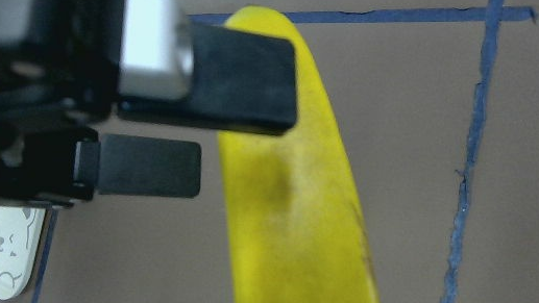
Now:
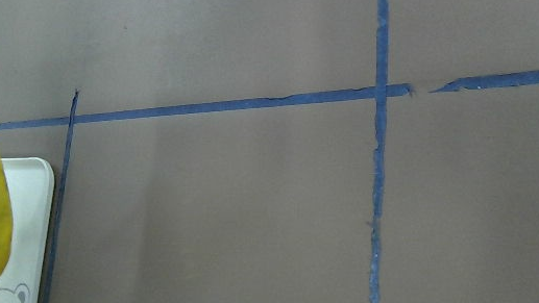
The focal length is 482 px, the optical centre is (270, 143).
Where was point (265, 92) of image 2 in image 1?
[340, 4]
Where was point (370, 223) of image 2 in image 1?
[460, 171]
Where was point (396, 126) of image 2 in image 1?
[510, 58]
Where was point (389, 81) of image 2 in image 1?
[506, 2]
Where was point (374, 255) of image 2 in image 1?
[461, 209]
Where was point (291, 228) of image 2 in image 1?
[356, 167]
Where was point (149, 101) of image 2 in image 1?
[194, 6]
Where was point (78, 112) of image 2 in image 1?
hidden
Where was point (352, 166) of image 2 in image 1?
[445, 101]
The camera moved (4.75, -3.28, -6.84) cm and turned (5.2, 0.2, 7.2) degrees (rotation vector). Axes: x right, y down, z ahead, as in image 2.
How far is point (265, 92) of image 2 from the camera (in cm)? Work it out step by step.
In image 1: (340, 4)
Lens distortion: small
Without the rotation = (340, 4) rotated by (-5.2, -0.2, -7.2) degrees = (322, 43)
Parallax in x = 322 - 265 = 57 px
Pixels from centre = 322 - 270 = 52 px
Depth = (focal length * move right - pixels from centre * move ahead) / parallax = (482 * 4.75 - 52 * (-6.84)) / 57 = (2289.5 - (-355.68)) / 57 = 2645.18 / 57 = 46.4 cm
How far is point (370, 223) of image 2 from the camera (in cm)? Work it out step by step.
In image 1: (460, 171)
Lens distortion: small
Without the rotation = (460, 171) rotated by (-5.2, -0.2, -7.2) degrees = (464, 191)
Parallax in x = 464 - 370 = 94 px
Pixels from centre = 464 - 270 = 194 px
Depth = (focal length * move right - pixels from centre * move ahead) / parallax = (482 * 4.75 - 194 * (-6.84)) / 94 = (2289.5 - (-1326.96)) / 94 = 3616.46 / 94 = 38.5 cm
